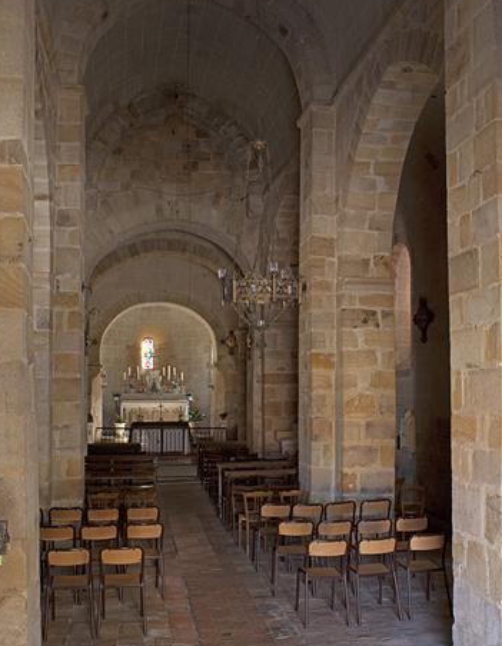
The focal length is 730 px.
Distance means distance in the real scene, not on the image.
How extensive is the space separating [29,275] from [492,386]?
10.4 feet

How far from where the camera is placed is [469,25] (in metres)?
5.45

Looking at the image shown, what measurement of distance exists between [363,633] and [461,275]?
3.19 meters

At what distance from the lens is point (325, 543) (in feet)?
20.9

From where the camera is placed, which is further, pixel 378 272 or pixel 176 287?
pixel 176 287

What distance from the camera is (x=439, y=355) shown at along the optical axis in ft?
43.1

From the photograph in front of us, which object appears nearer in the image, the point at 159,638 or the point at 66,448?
the point at 159,638

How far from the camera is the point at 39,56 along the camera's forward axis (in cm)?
802

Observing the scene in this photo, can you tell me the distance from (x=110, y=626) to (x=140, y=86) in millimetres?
11722

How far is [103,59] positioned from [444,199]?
21.3 feet

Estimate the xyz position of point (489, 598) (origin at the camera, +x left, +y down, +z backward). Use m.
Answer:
(-1.61, 1.86, -4.91)

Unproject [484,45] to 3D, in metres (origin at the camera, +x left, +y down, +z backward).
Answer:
(-1.64, -1.95, -5.22)

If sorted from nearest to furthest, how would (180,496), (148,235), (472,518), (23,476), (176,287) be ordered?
(23,476)
(472,518)
(180,496)
(148,235)
(176,287)

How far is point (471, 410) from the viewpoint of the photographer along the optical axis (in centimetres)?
531

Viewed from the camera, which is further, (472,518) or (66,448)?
(66,448)

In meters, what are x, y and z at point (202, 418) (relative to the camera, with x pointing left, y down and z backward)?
(1.67, 3.26, -25.06)

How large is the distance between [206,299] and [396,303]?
30.8ft

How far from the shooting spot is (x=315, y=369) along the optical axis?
10329mm

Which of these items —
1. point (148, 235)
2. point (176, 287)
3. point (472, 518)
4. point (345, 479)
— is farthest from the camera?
point (176, 287)

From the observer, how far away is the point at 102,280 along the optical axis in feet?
74.2

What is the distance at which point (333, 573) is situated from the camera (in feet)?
21.9

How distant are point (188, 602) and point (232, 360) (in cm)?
1504

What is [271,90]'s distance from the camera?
539 inches
